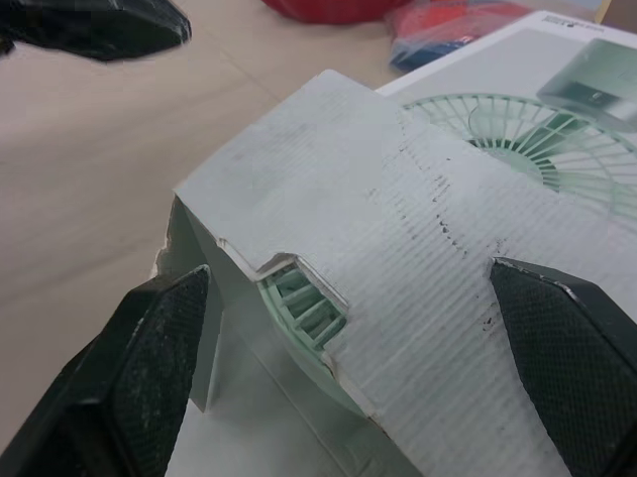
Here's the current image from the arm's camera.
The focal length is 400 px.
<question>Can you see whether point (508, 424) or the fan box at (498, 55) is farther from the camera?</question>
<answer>fan box at (498, 55)</answer>
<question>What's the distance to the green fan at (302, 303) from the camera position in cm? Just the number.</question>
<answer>11.0</answer>
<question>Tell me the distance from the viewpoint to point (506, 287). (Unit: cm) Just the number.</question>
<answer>9.6</answer>
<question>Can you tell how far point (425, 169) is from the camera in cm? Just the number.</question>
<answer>13.3</answer>
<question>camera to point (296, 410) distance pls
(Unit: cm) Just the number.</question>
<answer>17.1</answer>
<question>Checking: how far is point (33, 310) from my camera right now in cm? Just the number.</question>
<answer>21.6</answer>
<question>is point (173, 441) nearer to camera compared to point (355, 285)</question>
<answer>yes</answer>
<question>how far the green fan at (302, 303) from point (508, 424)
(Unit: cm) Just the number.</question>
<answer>5.7</answer>
